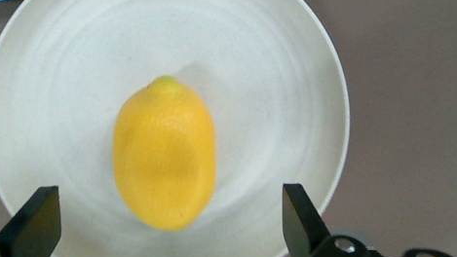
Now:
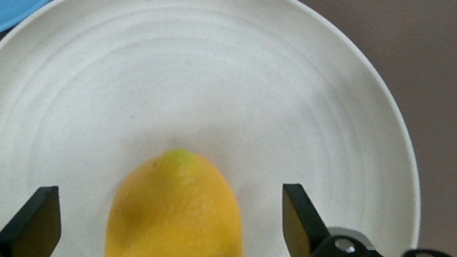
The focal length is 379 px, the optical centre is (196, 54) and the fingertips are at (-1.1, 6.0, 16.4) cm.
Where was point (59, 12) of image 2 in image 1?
out of view
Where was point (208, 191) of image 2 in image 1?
[187, 104]
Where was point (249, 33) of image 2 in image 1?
out of view
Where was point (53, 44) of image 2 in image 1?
[65, 1]
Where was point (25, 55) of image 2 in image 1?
[44, 10]
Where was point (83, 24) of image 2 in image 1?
out of view
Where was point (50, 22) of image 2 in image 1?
out of view
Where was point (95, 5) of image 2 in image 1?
out of view
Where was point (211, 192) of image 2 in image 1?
[191, 106]
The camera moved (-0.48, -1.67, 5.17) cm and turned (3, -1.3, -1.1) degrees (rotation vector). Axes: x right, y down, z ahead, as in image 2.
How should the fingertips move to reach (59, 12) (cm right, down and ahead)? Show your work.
Match in image 1: out of view, so can't triangulate
Depth ≈ 16.3 cm
Right of the camera = (x − centre x) × depth / focal length = (59 − 196) × 16.3 / 379 = -5.9 cm
Down from the camera = (y − centre y) × depth / focal length = (12 − 54) × 16.3 / 379 = -1.8 cm
Offset = (right, down, depth) − fingertips = (-5.9, -1.8, 16.3) − (-1.1, 6.0, 16.4) = (-4.8, -7.8, -0.1) cm
Would closing now pinch that exact spot? no
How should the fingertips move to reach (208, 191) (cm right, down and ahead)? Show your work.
Match in image 1: (187, 104)
Lens distortion: small
Corrected for the turn = (187, 104) rotated by (-3, 1.3, 1.1) degrees = (194, 124)
Disparity in y = 124 − 191 = -67 px
Pixels from centre = 124 − 54 = 70 px
Depth = (focal length × move down − pixels from centre × move ahead) / disparity = (379 × (-1.67) − 70 × 5.17) / (-67) = (-632.93 − 361.9) / (-67) = -994.83 / (-67) = 14.8 cm
Right of the camera = (x − centre x) × depth / focal length = (208 − 196) × 14.8 / 379 = 0.5 cm
Down from the camera = (y − centre y) × depth / focal length = (191 − 54) × 14.8 / 379 = 5.3 cm
Offset = (right, down, depth) − fingertips = (0.5, 5.3, 14.8) − (-1.1, 6.0, 16.4) = (1.6, -0.7, -1.6) cm
Would closing now pinch that exact spot? yes
